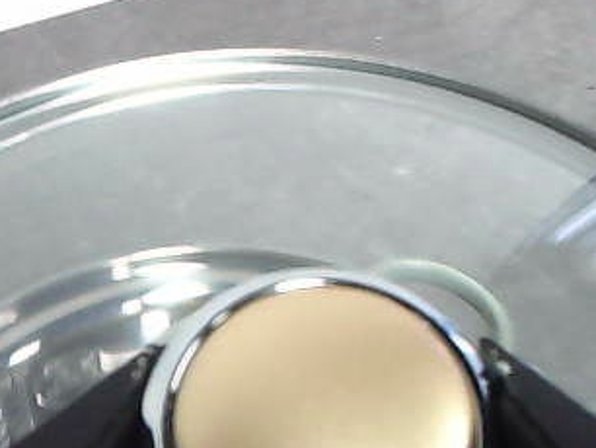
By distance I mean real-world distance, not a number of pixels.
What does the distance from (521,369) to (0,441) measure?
0.124m

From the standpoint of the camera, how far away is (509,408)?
10.8 cm

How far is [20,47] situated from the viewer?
0.693 metres

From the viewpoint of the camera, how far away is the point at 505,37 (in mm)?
734

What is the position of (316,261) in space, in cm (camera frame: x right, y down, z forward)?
(0.8, 1.6, 37.1)

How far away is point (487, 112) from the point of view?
256 millimetres

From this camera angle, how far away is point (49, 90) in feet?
0.795

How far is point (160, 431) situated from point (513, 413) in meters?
0.042

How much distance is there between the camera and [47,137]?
0.805ft

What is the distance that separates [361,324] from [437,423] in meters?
0.015

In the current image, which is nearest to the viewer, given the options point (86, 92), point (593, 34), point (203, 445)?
point (203, 445)

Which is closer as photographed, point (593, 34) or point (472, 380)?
point (472, 380)

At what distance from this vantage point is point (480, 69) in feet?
2.298

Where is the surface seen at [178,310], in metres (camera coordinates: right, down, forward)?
(-0.029, 0.021, 0.219)

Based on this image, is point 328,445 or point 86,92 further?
point 86,92

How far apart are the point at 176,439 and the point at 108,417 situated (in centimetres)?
1.0

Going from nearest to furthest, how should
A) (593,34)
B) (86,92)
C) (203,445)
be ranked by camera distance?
(203,445) → (86,92) → (593,34)

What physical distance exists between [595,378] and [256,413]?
1.421 feet

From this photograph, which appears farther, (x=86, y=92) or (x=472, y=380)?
(x=86, y=92)

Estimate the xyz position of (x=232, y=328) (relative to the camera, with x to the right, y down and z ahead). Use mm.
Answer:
(-8, 13, 110)

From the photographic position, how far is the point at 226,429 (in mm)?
101

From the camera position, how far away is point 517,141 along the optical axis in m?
0.256

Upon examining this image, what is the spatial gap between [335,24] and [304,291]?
2.134ft
